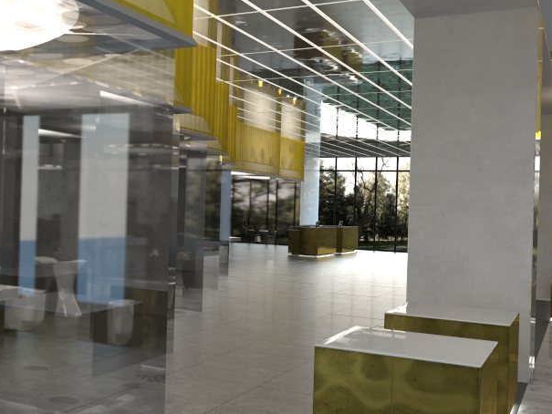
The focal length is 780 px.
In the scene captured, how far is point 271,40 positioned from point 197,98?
1930 mm

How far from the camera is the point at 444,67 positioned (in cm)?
1314

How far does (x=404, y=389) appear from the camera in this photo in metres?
7.17

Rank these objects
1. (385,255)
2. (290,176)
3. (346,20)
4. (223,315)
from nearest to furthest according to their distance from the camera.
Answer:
(346,20), (223,315), (290,176), (385,255)

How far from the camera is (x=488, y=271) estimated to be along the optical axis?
12.9 m

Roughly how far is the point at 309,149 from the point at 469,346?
39.6 m

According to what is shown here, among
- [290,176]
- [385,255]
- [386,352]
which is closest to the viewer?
[386,352]

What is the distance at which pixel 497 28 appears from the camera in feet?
42.4

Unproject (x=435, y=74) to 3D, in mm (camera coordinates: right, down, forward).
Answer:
(2289, -2022, 13174)

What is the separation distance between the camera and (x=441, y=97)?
13148 mm

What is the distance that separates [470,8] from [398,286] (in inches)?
623

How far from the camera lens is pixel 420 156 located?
43.4 ft

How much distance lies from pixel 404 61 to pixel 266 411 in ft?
40.5

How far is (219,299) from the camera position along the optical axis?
2052cm

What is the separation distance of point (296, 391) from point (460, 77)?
18.0 feet

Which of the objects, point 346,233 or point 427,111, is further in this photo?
point 346,233

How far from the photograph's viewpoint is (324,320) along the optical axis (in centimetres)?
1789

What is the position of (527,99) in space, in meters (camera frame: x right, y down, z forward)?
(3.41, -1.54, 12.81)

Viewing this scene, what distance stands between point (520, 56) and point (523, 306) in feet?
11.8

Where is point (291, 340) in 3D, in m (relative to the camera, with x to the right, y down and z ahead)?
(0.22, 2.40, 14.81)

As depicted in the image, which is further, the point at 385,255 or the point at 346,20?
the point at 385,255

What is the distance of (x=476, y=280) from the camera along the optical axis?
1297 centimetres

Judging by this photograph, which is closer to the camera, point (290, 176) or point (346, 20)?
point (346, 20)
